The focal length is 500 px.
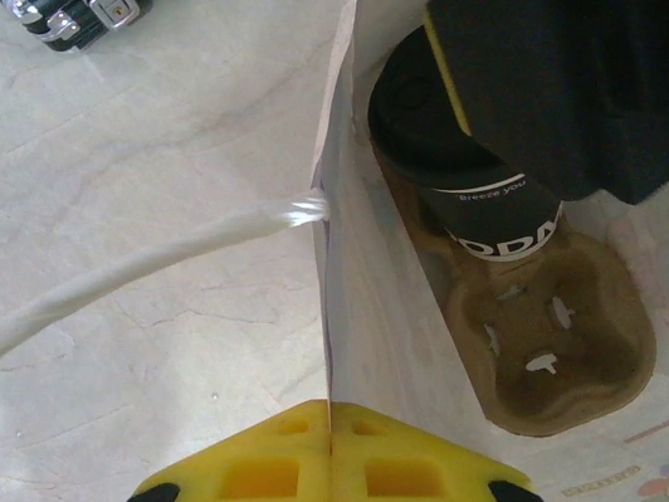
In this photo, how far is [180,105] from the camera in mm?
347

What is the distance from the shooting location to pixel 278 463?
0.235 ft

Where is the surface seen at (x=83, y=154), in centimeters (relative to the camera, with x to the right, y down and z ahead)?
(-17.9, -6.9, 34.6)

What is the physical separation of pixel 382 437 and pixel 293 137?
0.291 meters

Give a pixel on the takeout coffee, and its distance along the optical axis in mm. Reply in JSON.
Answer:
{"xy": [484, 210], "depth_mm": 228}

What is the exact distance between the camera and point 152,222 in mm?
342

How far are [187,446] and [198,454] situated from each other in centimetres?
28.9

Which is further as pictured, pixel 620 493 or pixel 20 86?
pixel 20 86

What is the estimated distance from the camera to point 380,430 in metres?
0.079

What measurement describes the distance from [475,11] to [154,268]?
0.301 metres

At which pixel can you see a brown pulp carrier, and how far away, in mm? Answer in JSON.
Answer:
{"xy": [561, 342], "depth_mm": 308}

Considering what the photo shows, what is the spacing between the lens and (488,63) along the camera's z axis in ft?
0.285

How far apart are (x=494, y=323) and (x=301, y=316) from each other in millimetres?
125

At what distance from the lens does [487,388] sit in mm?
294

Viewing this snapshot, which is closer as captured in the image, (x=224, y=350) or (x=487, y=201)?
(x=487, y=201)

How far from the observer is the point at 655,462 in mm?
316

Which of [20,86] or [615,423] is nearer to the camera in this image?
[615,423]

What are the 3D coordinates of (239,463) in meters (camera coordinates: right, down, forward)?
(-0.014, 0.031, 0.071)

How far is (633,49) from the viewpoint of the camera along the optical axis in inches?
2.60
